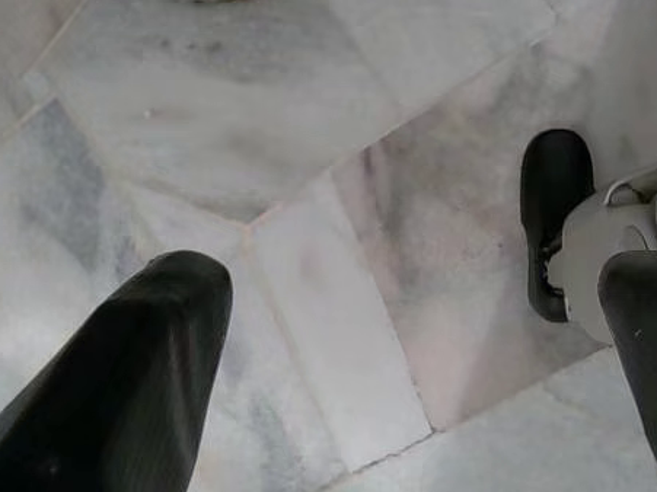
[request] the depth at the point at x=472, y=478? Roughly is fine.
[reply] That's 26 inches.
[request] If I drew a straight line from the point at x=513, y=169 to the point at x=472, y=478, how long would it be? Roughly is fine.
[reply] I'd say 14 inches.
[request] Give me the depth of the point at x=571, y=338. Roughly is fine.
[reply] 24 inches, roughly.
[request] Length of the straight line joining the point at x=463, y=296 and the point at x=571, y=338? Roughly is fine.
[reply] It's about 5 inches.
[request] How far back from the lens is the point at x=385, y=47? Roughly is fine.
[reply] 24 inches from the camera.
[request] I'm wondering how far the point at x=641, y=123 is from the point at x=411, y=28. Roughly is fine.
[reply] roughly 10 inches
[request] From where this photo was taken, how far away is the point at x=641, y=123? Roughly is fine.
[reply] Close to 22 inches.
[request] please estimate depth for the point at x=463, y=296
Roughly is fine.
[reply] About 25 inches.
